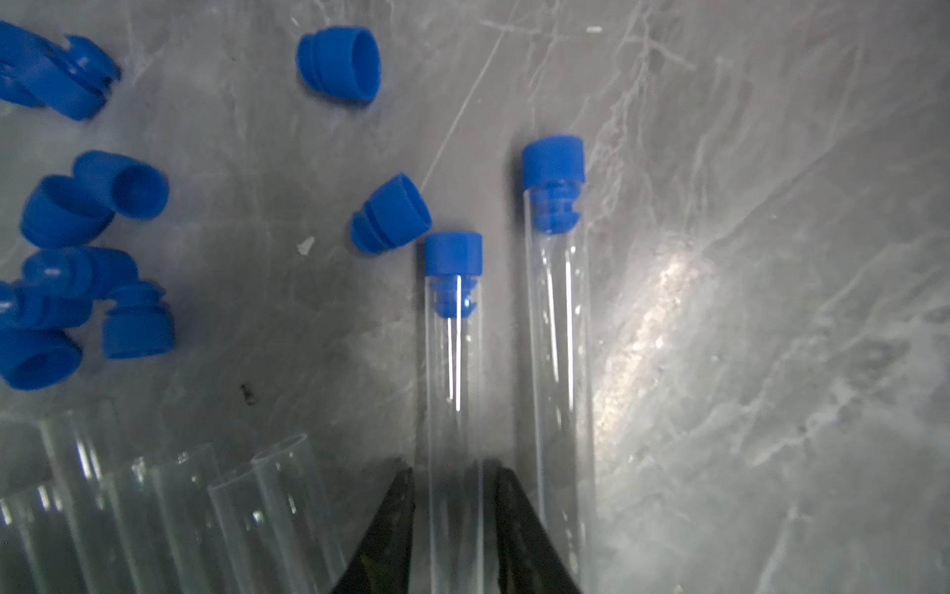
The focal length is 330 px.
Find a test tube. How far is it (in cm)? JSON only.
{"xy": [453, 250], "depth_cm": 8.5}
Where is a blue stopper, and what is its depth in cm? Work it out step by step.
Location: (338, 54)
Endpoints: (296, 64), (380, 64)
Apparent size = 380 - 296 = 84 px
True size ≈ 2.2 cm
Distance from the camera = focal length × true size / apparent size = 330 × 2.2 / 84 = 8.6 cm
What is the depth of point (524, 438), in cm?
9.6
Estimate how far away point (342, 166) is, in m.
0.10
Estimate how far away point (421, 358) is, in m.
0.10
